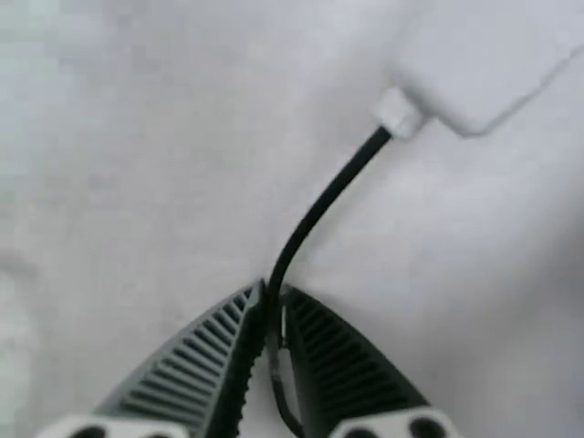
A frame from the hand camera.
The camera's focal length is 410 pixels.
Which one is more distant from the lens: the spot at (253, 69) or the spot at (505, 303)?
spot at (505, 303)
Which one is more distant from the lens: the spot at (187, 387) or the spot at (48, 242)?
spot at (48, 242)
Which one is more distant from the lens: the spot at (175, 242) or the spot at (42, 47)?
spot at (175, 242)
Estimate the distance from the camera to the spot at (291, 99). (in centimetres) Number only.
9.4
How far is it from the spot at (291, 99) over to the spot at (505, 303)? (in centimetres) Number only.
8.9
